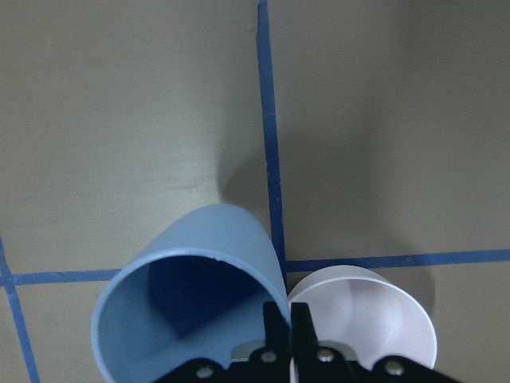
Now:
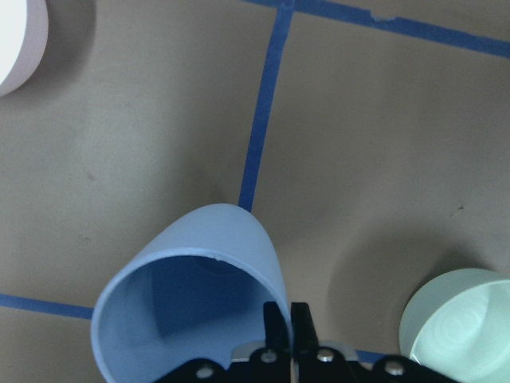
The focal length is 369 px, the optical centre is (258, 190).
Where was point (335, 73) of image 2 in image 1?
out of view
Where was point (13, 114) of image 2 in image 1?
hidden
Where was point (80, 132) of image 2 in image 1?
hidden
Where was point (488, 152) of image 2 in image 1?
out of view
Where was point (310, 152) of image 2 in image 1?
out of view
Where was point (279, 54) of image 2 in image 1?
out of view
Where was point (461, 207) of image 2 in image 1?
out of view
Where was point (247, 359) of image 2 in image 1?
on the gripper
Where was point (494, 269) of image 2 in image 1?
out of view
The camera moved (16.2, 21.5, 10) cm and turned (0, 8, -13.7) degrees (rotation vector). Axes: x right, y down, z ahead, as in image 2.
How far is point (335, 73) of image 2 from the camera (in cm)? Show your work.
Same point in image 1: out of view, so can't triangulate
Depth by eye: about 24.1 cm
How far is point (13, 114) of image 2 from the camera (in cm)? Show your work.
Same point in image 1: hidden, so can't triangulate
Depth by eye: about 24.4 cm
